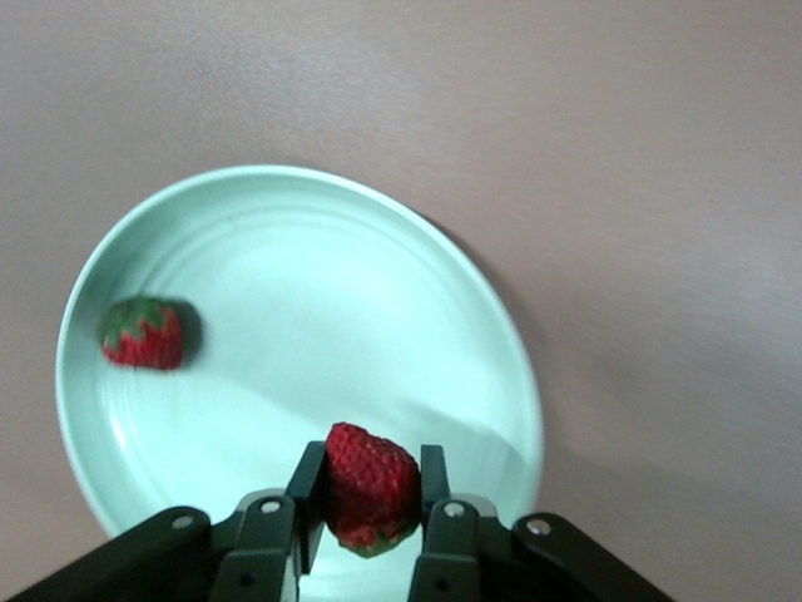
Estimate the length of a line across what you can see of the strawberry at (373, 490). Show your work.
Real size: about 3.3 cm
Endpoints: (372, 556), (374, 437)
Size in the image = sqrt((374 - 372)^2 + (556 - 437)^2) = 119 px
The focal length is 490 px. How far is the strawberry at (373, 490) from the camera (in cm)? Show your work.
Depth = focal length * real size / size in the image = 490 * 3.3 / 119 = 13.6 cm
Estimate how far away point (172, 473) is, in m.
0.219
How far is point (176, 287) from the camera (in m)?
0.201
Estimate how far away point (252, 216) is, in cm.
18.7
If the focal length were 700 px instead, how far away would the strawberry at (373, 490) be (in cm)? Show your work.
Depth = focal length * real size / size in the image = 700 * 3.3 / 119 = 19.4 cm
